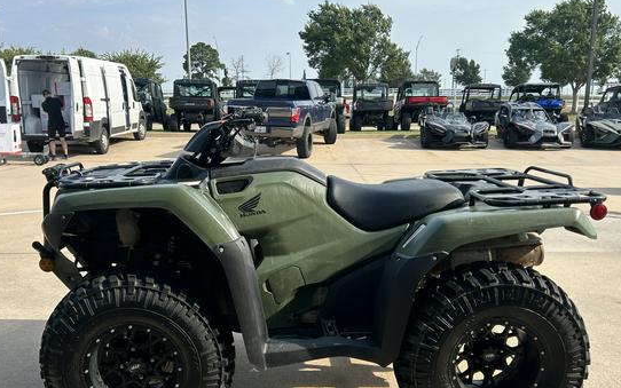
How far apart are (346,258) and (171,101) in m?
19.3

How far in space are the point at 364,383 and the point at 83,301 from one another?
163 cm

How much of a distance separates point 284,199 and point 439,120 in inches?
576

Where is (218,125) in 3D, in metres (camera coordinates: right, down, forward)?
(-0.46, -0.34, 2.61)

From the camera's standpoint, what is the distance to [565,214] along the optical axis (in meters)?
2.47

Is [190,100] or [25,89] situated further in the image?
[190,100]

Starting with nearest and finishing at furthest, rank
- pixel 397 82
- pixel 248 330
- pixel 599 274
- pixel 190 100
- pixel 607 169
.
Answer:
pixel 248 330, pixel 599 274, pixel 607 169, pixel 190 100, pixel 397 82

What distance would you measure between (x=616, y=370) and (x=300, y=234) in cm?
214

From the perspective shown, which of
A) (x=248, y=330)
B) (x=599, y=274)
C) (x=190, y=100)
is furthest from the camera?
(x=190, y=100)

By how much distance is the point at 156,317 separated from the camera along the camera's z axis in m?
2.32

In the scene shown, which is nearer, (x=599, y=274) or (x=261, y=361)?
(x=261, y=361)

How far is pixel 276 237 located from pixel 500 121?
54.4 feet

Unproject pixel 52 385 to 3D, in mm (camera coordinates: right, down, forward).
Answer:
(-1156, 856, 2345)

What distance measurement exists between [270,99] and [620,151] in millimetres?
10533

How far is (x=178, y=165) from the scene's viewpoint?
2.62 meters

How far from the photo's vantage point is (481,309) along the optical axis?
7.75 feet

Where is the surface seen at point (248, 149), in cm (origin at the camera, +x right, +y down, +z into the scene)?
(-31, -22, 263)

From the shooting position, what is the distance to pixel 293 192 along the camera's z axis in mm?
2524

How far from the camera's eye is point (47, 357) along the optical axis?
233 cm

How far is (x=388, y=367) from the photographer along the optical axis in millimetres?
3299

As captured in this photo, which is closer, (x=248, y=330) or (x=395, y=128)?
(x=248, y=330)

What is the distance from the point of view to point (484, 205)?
260 centimetres

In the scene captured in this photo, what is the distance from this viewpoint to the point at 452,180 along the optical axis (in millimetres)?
3139
